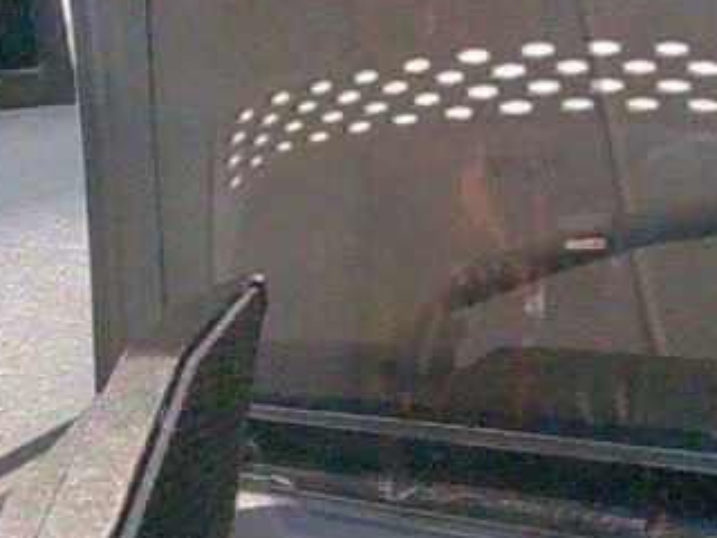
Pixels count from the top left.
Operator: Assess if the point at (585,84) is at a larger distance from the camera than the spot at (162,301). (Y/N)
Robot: N.
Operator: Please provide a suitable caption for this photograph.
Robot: A dark panel bears an arched band of small oval marks, with a pointed finger-like part in the foreground.
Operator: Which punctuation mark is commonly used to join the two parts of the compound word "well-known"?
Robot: The hyphen.
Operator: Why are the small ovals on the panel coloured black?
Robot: The small ovals are not black; they are white.
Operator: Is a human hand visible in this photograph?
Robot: No, none is visible.
